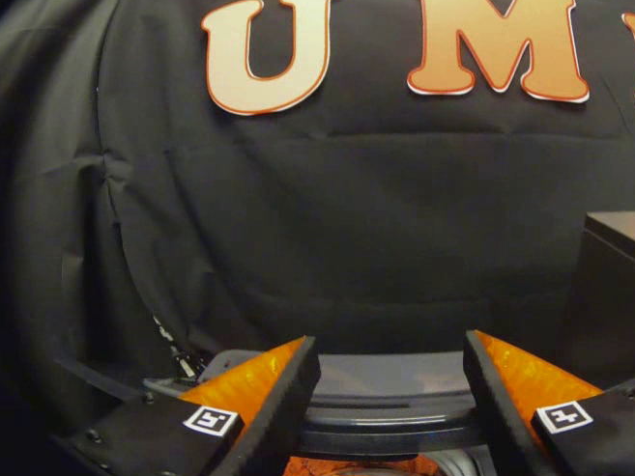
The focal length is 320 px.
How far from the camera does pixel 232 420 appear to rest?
78 mm

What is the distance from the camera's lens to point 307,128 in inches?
22.00

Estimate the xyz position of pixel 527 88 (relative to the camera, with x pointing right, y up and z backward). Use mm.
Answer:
(362, 312, -415)

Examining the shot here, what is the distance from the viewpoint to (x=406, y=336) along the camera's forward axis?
2.170ft

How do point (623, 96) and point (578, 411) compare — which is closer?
point (578, 411)

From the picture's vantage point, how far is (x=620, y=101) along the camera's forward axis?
1.186 ft

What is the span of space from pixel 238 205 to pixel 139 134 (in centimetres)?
35.8

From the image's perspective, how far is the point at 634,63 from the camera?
1.012 ft

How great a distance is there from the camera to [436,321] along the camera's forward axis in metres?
0.63

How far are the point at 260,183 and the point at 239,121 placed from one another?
156 mm

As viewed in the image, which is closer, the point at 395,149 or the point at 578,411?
the point at 578,411

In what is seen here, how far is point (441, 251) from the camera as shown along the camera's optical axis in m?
0.57

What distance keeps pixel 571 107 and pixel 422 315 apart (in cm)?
58.3

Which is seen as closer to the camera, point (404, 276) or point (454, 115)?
point (454, 115)

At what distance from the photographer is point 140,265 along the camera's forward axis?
2.419 ft

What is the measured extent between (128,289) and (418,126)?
32.17 inches

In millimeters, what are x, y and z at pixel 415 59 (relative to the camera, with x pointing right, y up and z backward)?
(154, 363, -456)
